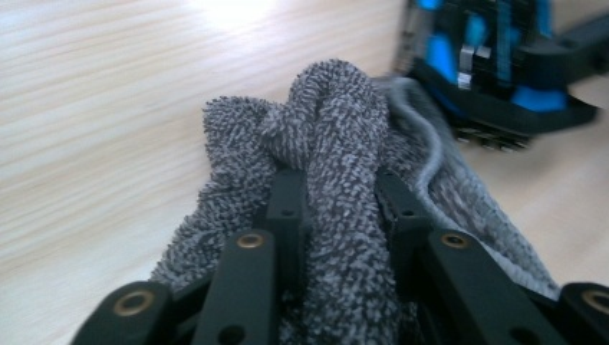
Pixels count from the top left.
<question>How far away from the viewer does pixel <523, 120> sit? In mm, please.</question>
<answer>105mm.</answer>
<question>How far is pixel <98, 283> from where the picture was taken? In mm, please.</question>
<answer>99mm.</answer>
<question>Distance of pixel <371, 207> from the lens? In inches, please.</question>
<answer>2.9in.</answer>
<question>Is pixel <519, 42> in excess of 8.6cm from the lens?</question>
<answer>Yes.</answer>
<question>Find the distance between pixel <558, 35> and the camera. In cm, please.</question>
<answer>11.0cm.</answer>
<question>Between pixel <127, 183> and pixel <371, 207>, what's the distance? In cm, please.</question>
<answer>9.1cm.</answer>
